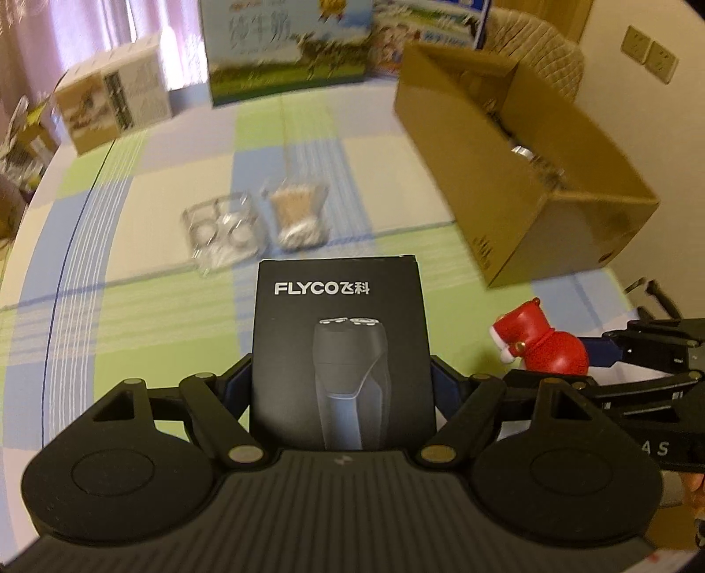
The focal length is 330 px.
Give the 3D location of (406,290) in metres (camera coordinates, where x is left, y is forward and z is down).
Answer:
(-0.028, 0.146, 0.004)

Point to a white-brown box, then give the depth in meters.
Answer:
[114, 100], 0.355 meters

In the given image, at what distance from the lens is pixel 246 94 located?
0.462 m

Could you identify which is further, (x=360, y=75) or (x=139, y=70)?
(x=360, y=75)

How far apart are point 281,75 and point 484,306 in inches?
18.18

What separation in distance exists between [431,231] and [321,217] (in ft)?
0.388

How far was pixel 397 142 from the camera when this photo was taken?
1.403ft

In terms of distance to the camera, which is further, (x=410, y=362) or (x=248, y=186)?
(x=248, y=186)

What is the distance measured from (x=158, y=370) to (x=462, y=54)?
0.553 meters

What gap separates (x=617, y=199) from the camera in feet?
0.691

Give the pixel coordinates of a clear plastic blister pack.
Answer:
[222, 229]

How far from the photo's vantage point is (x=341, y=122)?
17.57 inches

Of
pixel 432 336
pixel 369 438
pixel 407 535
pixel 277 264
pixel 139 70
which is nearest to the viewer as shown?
pixel 407 535

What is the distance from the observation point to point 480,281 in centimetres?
31.0

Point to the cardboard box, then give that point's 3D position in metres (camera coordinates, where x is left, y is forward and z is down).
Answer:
[520, 176], at (-0.140, 0.223, -0.082)

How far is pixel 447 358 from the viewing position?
0.867ft

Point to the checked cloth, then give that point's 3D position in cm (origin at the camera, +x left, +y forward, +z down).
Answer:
(154, 308), at (17.5, 27.1, 2.6)

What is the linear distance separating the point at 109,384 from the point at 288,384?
0.215 m

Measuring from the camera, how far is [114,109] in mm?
367

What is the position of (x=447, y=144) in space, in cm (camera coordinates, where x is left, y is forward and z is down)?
(-11.6, 33.0, -15.1)

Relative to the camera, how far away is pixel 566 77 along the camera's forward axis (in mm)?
607

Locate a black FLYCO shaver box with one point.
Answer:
(341,347)
